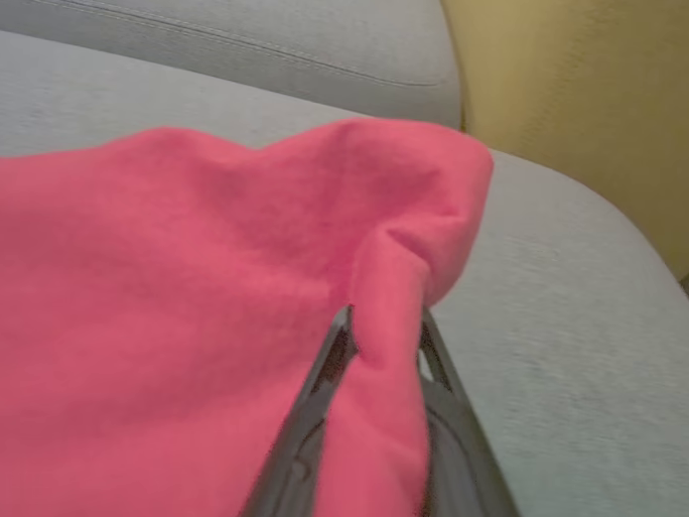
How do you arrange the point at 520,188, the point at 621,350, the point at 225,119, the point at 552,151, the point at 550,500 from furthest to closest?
the point at 552,151 > the point at 520,188 > the point at 225,119 > the point at 621,350 > the point at 550,500

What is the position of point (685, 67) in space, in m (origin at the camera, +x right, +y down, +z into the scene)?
(0.266, -0.150, 0.373)

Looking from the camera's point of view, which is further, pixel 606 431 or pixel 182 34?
pixel 182 34

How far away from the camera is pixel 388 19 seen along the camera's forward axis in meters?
0.490

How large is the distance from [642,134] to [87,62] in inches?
16.57

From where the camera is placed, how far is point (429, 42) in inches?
19.66

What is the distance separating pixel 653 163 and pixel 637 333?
257mm

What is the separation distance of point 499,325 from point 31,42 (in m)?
0.288

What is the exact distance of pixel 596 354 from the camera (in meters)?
0.228

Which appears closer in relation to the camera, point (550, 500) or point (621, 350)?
point (550, 500)

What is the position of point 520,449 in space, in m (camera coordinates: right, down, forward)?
(0.066, 0.072, 0.178)

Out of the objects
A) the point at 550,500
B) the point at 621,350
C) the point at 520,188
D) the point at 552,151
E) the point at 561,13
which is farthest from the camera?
the point at 552,151

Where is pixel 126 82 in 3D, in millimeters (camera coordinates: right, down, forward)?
(-116, -94, 274)

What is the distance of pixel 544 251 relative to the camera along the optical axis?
0.277m

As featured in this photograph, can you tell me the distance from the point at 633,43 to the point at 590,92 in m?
0.045

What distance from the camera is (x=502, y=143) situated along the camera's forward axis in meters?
0.468

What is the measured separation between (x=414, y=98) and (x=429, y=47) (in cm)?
6.6

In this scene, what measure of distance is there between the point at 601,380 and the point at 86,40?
0.439 meters

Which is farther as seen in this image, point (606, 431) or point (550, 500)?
point (606, 431)

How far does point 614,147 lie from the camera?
0.429 m

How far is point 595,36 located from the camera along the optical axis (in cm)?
37.9

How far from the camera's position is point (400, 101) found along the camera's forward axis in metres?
0.464

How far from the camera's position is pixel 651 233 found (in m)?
0.495
